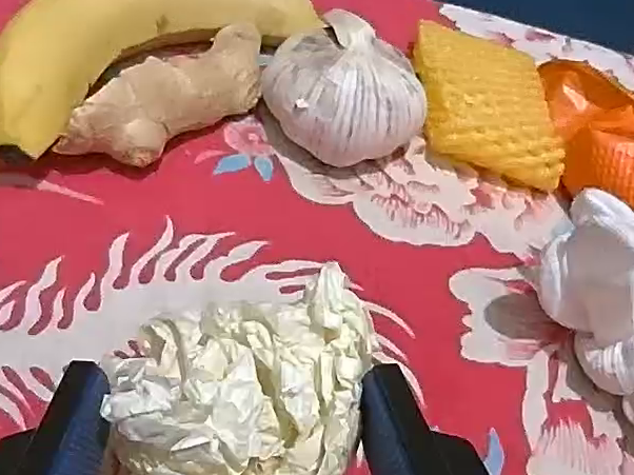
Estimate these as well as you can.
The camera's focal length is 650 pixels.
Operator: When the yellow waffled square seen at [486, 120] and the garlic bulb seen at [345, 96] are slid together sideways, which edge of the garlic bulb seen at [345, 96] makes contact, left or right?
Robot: right
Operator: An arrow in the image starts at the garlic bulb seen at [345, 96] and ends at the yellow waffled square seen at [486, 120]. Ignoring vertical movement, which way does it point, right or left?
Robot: right
